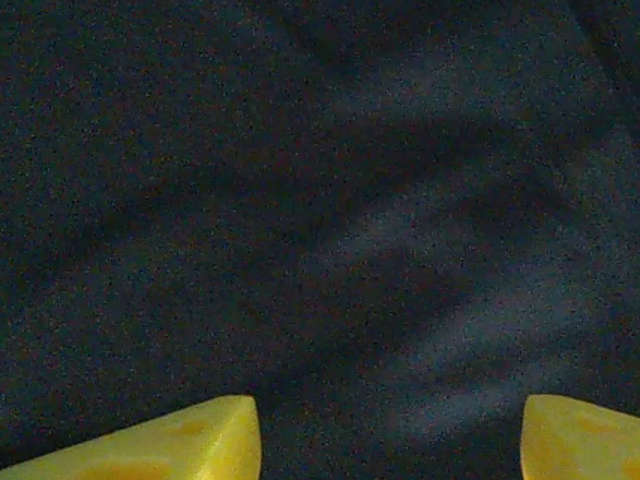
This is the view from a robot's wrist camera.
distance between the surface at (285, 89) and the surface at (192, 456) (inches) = 4.9
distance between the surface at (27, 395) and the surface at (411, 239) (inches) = 5.6
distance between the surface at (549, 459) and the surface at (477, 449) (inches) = 3.9
